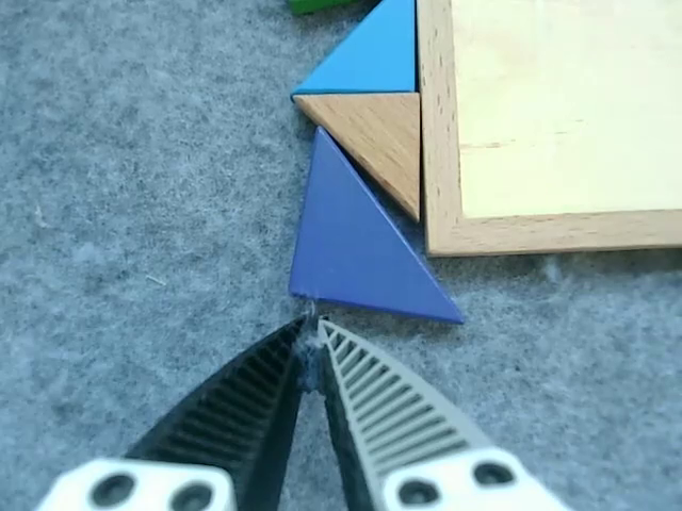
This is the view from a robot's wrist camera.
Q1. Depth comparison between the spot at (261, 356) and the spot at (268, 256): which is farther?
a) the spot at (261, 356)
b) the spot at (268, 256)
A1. b)

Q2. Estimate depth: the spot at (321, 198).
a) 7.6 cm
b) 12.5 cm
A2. b)

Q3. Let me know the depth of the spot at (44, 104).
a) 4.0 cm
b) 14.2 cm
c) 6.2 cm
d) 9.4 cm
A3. b)

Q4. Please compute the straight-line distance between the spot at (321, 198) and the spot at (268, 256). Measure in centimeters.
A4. 2.3 cm

